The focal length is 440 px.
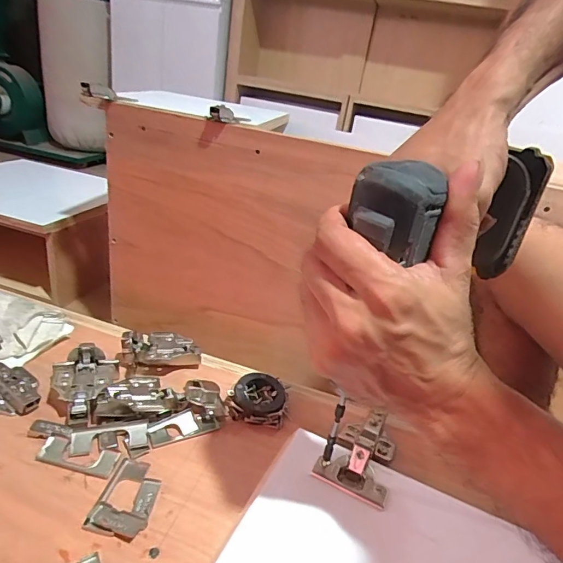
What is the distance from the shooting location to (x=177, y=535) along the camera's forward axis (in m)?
0.317

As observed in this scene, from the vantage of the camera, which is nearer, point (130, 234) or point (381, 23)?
point (130, 234)

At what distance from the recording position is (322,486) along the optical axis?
1.154 ft

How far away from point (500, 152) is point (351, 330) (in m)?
0.149

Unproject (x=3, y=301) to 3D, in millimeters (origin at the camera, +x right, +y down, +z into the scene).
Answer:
(-321, 23, 502)

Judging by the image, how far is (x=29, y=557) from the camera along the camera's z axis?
28.9cm

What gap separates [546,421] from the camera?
0.718 feet

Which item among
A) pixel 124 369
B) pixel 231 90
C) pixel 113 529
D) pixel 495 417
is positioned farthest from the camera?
pixel 231 90

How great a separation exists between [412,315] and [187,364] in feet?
1.043

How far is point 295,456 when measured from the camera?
0.373 metres

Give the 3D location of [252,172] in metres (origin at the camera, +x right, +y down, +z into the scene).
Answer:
(-0.048, -0.181, 0.725)

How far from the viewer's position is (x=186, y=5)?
2.107 metres

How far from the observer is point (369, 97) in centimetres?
221.1

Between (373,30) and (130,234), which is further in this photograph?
(373,30)

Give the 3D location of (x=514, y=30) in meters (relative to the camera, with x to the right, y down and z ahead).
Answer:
(0.153, -0.165, 0.286)

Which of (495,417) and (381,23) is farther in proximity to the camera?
(381,23)

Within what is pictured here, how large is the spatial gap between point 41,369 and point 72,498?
0.546 feet

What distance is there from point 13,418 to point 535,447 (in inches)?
15.88

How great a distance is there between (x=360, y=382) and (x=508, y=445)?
80mm

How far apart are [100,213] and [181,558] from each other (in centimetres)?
90.6

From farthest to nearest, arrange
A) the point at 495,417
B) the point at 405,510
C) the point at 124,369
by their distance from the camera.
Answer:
the point at 124,369, the point at 405,510, the point at 495,417

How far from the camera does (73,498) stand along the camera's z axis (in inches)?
12.98

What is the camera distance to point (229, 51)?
2.167 metres
